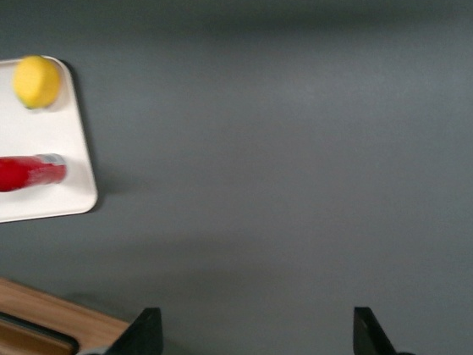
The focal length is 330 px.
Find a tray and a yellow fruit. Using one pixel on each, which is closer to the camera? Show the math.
Tray: at (30, 132), depth ≈ 55.6 cm
Yellow fruit: at (36, 77), depth ≈ 50.4 cm
Depths: 50.4 < 55.6
Closer: yellow fruit
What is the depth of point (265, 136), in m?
0.57
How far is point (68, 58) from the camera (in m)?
0.54
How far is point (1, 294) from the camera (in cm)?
56.3
